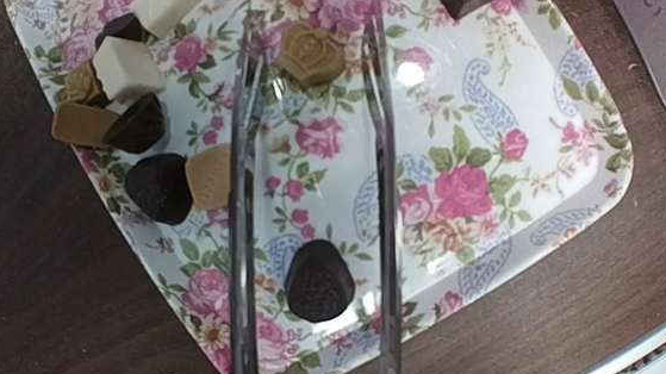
<question>If the tray at <516, 156> had to be moved to sit on the centre marker, should it go right or left?</question>
<answer>left</answer>
<question>Which half of a non-mirrored copy of this photo contains the part of the tray at <516, 156>, right or left?</question>
<answer>right</answer>
